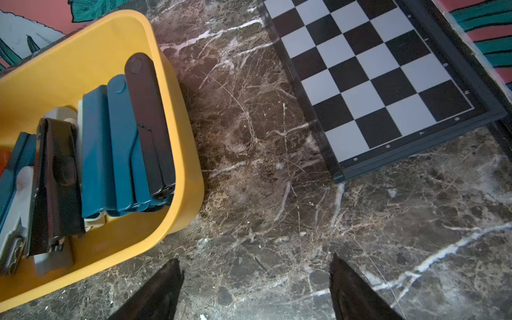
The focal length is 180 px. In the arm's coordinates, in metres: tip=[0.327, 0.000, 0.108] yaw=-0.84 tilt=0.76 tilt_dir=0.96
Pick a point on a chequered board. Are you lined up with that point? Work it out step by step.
Chequered board: pixel (381, 89)
Spot straight below the gripper: (274, 243)
Error right in the picture: about 0.104 m
Error up in the picture: about 0.128 m
Picture right, in the arm's axes = (cos(yaw), sin(yaw)) = (cos(-0.84), sin(-0.84)) = (0.667, -0.745)
Picture up, in the arm's axes = (-sin(yaw), cos(yaw)) = (0.745, 0.667)
Move = error right * picture right + error up * picture up = 0.104 * (0.667, -0.745) + 0.128 * (0.745, 0.667) = (0.165, 0.008) m
New position = tip + move = (0.327, 0.000) + (0.165, 0.008) = (0.492, 0.008) m
Length of the move = sqrt(0.165^2 + 0.008^2) = 0.165 m
Lined up (within 0.02 m)? 0.165 >= 0.02, so no
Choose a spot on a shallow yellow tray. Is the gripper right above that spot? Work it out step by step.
Shallow yellow tray: pixel (50, 82)
Spot straight below the gripper: (274, 243)
Error right in the picture: about -0.285 m
Error up in the picture: about 0.183 m
Picture right, in the arm's axes = (cos(yaw), sin(yaw)) = (cos(-0.84), sin(-0.84)) = (0.667, -0.745)
Picture up, in the arm's axes = (-sin(yaw), cos(yaw)) = (0.745, 0.667)
Move = error right * picture right + error up * picture up = -0.285 * (0.667, -0.745) + 0.183 * (0.745, 0.667) = (-0.054, 0.334) m
New position = tip + move = (0.327, 0.000) + (-0.054, 0.334) = (0.273, 0.334) m
Length of the move = sqrt((-0.054)^2 + 0.334^2) = 0.338 m
Lined up (within 0.02 m)? 0.338 >= 0.02, so no
